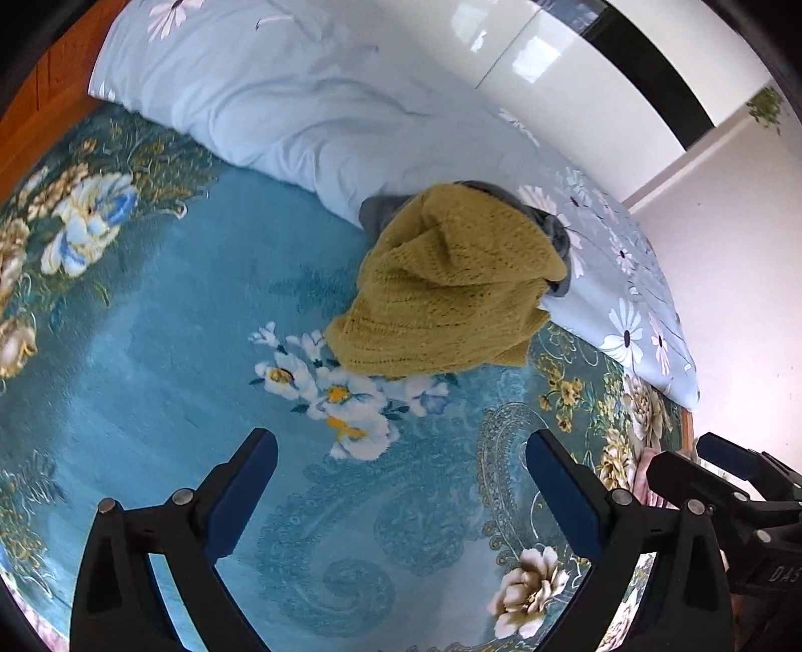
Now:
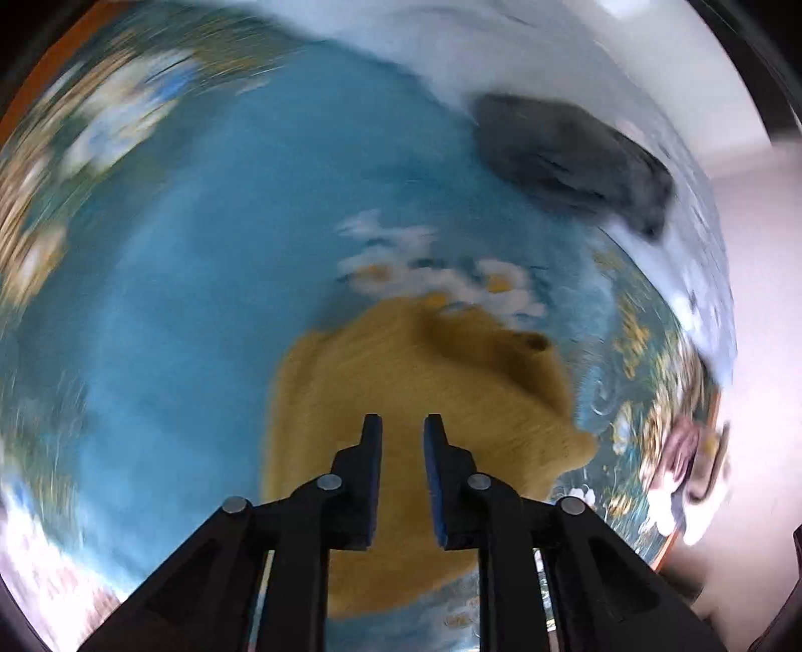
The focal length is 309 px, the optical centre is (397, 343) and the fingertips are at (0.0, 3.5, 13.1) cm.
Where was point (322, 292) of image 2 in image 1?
[233, 394]
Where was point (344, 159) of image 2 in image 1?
[252, 278]
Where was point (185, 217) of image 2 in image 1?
[128, 332]
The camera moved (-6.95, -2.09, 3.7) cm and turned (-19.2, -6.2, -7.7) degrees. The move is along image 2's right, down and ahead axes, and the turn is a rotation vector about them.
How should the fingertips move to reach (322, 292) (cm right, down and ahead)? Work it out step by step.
Match in image 1: (233, 394)
Lens distortion: too large to triangulate
Depth ≈ 26.2 cm
Right of the camera ≈ -6.6 cm
Down from the camera ≈ -4.4 cm
Offset = (right, down, depth) − fingertips = (-6.6, -4.4, 26.2) − (0.0, 3.5, 13.1) = (-6.6, -7.9, 13.1) cm
Would closing now pinch that exact spot? no
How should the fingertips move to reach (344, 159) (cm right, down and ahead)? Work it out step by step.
Match in image 1: (252, 278)
Lens distortion: too large to triangulate
Depth ≈ 26.6 cm
Right of the camera ≈ -5.3 cm
Down from the camera ≈ -18.4 cm
Offset = (right, down, depth) − fingertips = (-5.3, -18.4, 26.6) − (0.0, 3.5, 13.1) = (-5.3, -21.9, 13.5) cm
Would closing now pinch that exact spot? no
